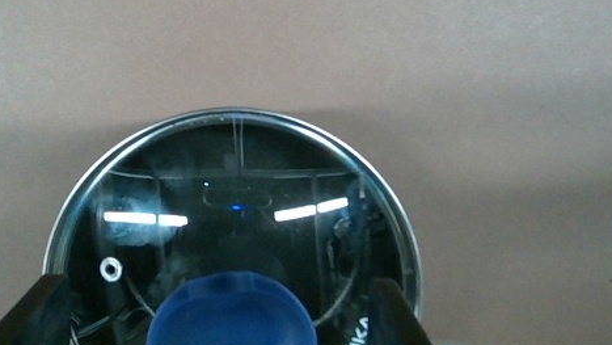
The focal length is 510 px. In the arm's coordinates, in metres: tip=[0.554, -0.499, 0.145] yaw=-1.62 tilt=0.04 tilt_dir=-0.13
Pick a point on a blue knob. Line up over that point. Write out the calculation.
Blue knob: pixel (232, 341)
Going straight down, the gripper lands at: (222, 289)
Offset right in the picture ≈ 0.003 m
Offset up in the picture ≈ -0.019 m
Picture right, in the arm's axes = (cos(yaw), sin(yaw)) = (cos(-1.62), sin(-1.62)) = (-0.049, -0.999)
Picture up, in the arm's axes = (-sin(yaw), cos(yaw)) = (0.999, -0.049)
Move = offset right · picture right + offset up · picture up = 0.003 · (-0.049, -0.999) + (-0.019) · (0.999, -0.049) = (-0.019, -0.002) m
Goal = tip + move = (0.554, -0.499) + (-0.019, -0.002) = (0.535, -0.501) m
Length of the move = √((-0.019)² + (-0.002)²) = 0.019 m
Lined up already (within 0.02 m)? 0.019 < 0.02, so yes
